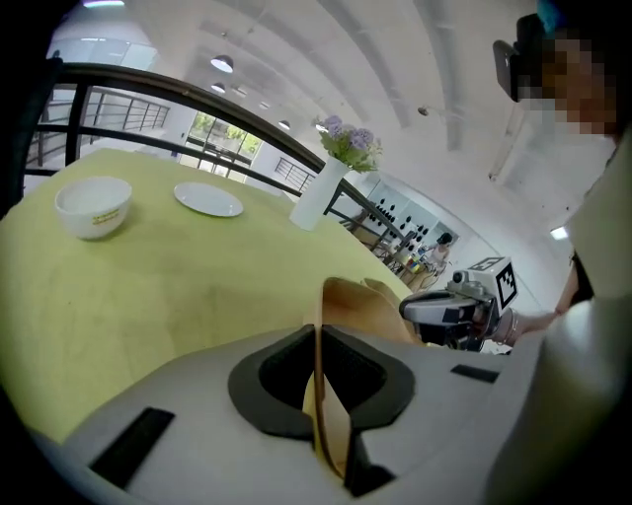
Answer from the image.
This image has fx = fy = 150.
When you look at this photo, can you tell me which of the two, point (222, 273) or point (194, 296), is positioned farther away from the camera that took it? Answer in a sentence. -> Point (222, 273) is deeper.
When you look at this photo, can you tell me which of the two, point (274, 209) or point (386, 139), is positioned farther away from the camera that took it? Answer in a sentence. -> Point (386, 139) is deeper.
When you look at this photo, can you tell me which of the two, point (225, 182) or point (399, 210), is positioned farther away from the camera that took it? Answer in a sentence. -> Point (399, 210) is deeper.
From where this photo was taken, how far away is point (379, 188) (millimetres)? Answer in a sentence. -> The depth is 5204 mm.
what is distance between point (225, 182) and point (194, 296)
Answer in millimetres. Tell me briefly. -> Approximately 417 mm.
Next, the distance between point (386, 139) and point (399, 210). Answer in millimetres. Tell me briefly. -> ~2423 mm
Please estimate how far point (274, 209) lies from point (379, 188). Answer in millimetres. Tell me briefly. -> Roughly 5827 mm.
